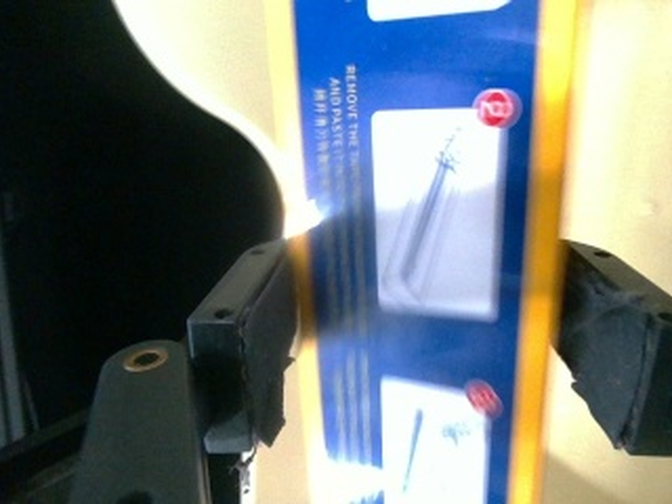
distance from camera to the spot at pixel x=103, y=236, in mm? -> That's 781 mm.
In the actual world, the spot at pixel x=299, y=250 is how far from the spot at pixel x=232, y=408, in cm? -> That's roughly 3.4 cm.
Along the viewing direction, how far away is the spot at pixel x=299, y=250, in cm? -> Around 9.5 cm.
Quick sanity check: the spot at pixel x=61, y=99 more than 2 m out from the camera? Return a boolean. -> false
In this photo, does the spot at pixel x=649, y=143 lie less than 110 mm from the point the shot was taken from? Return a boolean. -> false
